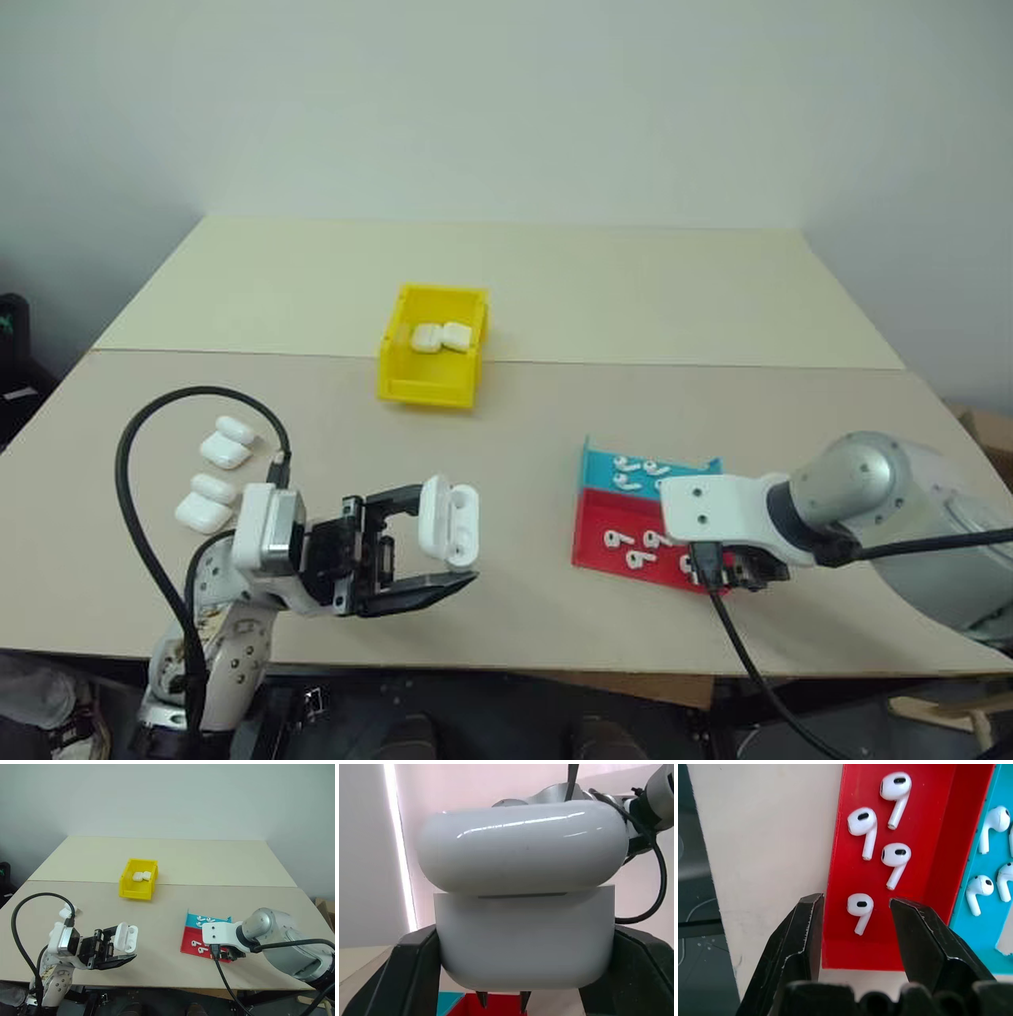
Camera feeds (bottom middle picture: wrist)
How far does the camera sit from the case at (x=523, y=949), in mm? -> roughly 87 mm
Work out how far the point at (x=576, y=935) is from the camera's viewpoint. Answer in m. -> roughly 0.086 m
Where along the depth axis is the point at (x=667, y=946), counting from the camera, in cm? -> roughly 7.6 cm
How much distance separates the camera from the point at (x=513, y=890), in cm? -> roughly 8.0 cm
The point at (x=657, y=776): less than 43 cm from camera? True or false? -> true
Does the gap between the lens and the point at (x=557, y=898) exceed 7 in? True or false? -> false
